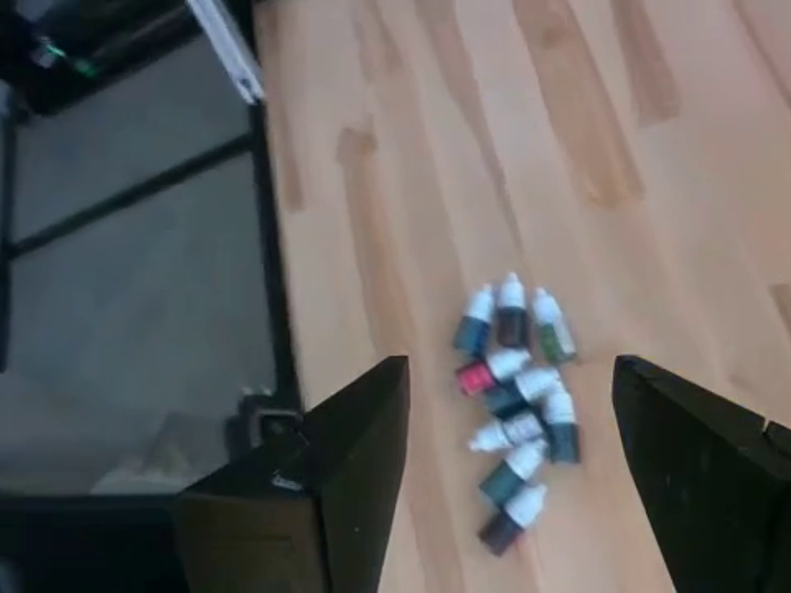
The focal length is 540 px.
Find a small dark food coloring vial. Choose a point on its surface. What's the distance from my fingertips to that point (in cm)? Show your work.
Where the fingertips would meet: pixel (522, 382), depth: about 10.9 cm
Small dark food coloring vial: pixel (519, 511), depth: about 30.8 cm
Forward = object depth - fingertip depth = 30.8 - 10.9 = 19.9 cm
Right of the fingertips: about 1.8 cm
Down from the fingertips: about 10.9 cm
Distance = sqrt(forward^2 + right^2 + down^2) = sqrt(19.9^2 + 1.8^2 + 10.9^2) = 22.8 cm
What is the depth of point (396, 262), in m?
0.39
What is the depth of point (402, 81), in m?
0.43
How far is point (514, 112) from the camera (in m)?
0.39
